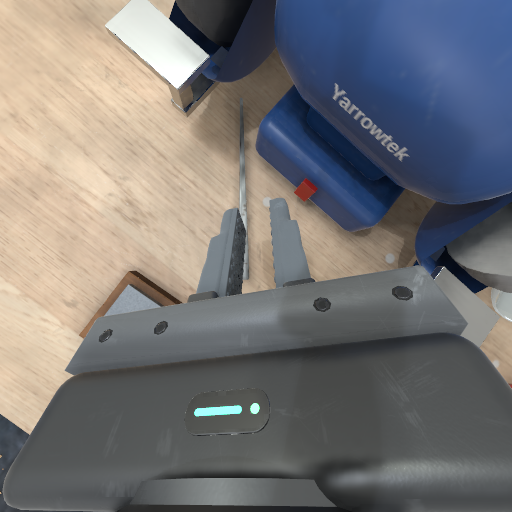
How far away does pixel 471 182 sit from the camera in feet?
0.418

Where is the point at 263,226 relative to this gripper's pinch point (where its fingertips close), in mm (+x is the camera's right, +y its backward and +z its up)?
(8, -99, 6)

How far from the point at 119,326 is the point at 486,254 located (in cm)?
23.4

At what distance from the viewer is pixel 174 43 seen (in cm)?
14.6

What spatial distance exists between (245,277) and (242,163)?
12.6 cm

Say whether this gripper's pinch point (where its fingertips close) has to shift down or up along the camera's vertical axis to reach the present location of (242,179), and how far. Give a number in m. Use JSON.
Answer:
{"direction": "up", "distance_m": 0.057}

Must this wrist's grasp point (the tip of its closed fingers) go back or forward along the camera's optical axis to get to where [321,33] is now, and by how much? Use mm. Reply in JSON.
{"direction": "back", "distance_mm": 38}

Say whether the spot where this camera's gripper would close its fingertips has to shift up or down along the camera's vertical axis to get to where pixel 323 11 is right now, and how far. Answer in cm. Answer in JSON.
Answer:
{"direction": "up", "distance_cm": 9.2}

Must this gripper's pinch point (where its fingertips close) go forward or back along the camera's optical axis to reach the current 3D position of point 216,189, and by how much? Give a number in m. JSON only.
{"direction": "forward", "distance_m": 0.095}

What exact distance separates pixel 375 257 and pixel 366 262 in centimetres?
1.3

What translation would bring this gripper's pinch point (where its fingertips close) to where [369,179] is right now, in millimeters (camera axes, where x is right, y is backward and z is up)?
(105, -55, 44)

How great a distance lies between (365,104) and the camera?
0.127m

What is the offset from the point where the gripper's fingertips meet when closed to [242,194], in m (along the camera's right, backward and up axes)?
(-0.016, -0.092, 0.040)

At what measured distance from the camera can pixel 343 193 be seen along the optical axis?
206mm

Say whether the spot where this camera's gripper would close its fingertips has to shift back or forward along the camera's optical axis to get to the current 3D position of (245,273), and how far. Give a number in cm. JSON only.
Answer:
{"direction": "forward", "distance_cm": 8.9}

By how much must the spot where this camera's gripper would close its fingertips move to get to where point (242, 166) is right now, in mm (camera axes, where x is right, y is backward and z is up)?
(-16, -94, 72)

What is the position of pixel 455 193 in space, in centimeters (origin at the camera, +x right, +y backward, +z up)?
(12.6, -14.0, 3.9)

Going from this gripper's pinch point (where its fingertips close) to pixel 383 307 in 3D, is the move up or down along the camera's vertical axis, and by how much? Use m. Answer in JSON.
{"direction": "down", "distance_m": 0.041}

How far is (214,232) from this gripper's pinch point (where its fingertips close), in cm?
10.4

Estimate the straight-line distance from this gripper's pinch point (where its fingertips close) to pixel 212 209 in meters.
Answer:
0.108
